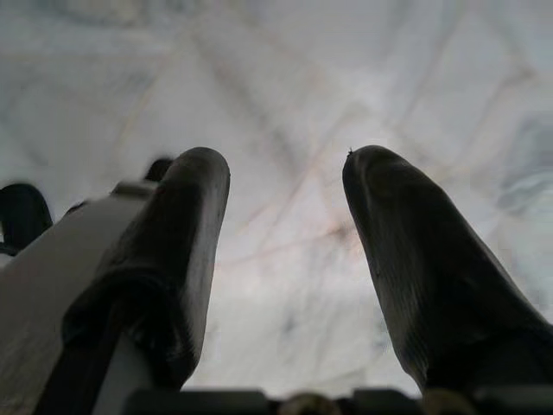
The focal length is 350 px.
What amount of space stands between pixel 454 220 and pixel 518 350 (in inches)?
1.06

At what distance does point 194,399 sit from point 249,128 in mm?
567

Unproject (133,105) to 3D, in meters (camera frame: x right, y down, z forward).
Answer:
(-0.225, -0.157, 0.549)

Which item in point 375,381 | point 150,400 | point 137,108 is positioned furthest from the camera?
point 375,381

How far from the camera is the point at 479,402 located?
0.207 ft

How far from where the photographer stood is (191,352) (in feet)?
0.265

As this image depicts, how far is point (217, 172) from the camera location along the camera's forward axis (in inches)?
3.50

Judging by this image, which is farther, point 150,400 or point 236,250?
point 236,250

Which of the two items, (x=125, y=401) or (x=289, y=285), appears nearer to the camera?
(x=125, y=401)

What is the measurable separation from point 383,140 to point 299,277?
0.299 m

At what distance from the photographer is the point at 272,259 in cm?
65.1

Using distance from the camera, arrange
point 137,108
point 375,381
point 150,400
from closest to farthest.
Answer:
point 150,400 → point 137,108 → point 375,381

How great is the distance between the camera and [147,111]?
1.822 feet

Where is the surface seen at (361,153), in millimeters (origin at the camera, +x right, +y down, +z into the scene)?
(23, -14, 93)

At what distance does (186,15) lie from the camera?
54.1 centimetres

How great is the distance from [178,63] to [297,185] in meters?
0.283

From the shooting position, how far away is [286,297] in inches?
26.27

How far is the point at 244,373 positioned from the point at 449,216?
0.690 m

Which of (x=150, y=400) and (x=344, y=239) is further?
(x=344, y=239)

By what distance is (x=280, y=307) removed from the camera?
668mm

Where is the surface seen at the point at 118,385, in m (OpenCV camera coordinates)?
(-0.031, 0.035, 0.068)

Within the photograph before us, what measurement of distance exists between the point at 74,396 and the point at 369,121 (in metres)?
0.631

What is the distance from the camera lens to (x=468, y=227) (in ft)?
0.222
